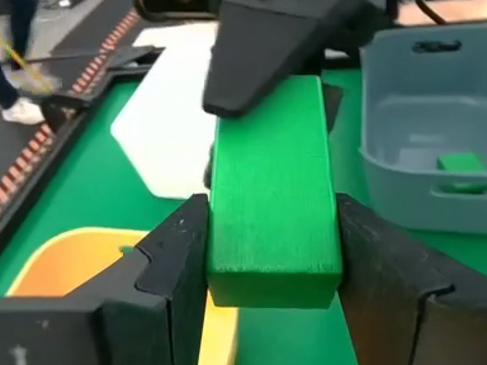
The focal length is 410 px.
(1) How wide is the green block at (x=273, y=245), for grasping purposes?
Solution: 1.1 inches.
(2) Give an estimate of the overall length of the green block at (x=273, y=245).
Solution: 2.2 inches.
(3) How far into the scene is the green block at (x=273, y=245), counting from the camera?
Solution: 3.5 inches.
